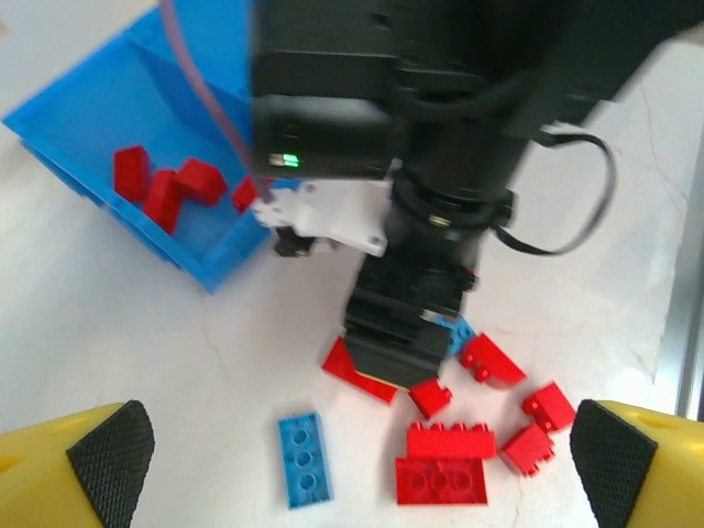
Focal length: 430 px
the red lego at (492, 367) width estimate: 1.2 inches.
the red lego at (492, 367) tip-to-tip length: 1.7 inches.
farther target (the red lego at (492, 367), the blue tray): The blue tray.
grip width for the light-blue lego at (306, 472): 1.3 inches.
